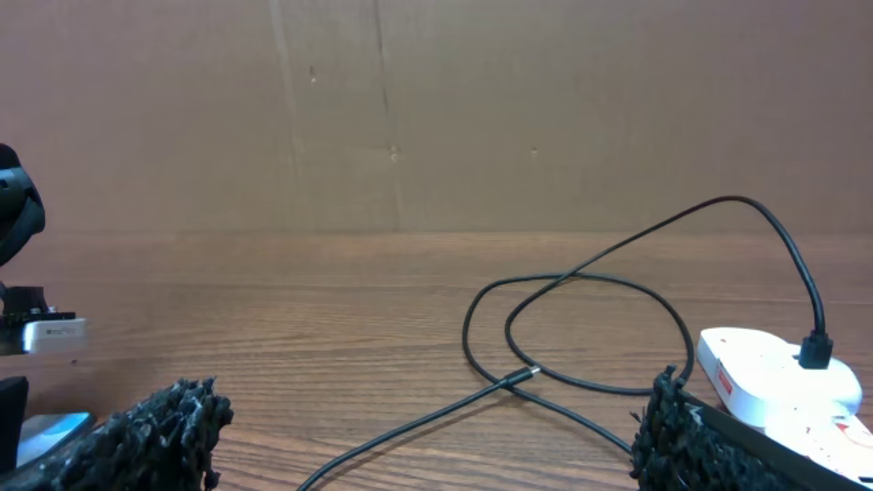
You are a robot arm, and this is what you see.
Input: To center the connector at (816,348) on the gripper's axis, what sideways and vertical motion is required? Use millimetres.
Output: 229 to the right and 95 down
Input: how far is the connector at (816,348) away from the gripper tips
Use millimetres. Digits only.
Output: 286
